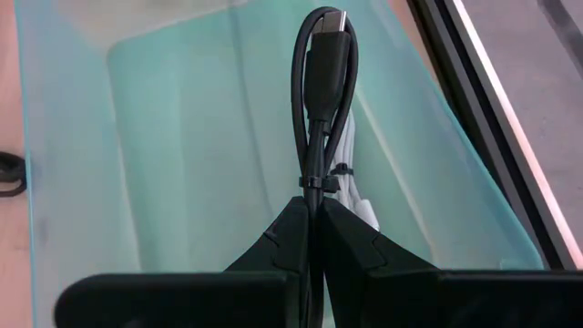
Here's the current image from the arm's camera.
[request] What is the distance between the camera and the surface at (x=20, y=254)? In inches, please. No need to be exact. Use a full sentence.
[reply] The image puts the surface at (x=20, y=254) at a depth of 7 inches.
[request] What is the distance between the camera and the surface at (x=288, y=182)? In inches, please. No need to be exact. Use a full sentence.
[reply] The image puts the surface at (x=288, y=182) at a depth of 7 inches.
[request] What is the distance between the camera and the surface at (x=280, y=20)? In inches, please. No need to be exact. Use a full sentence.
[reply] The image puts the surface at (x=280, y=20) at a depth of 9 inches.
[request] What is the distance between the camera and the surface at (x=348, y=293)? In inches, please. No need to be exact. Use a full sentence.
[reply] The image puts the surface at (x=348, y=293) at a depth of 3 inches.
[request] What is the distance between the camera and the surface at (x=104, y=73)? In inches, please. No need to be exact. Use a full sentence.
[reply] The image puts the surface at (x=104, y=73) at a depth of 9 inches.
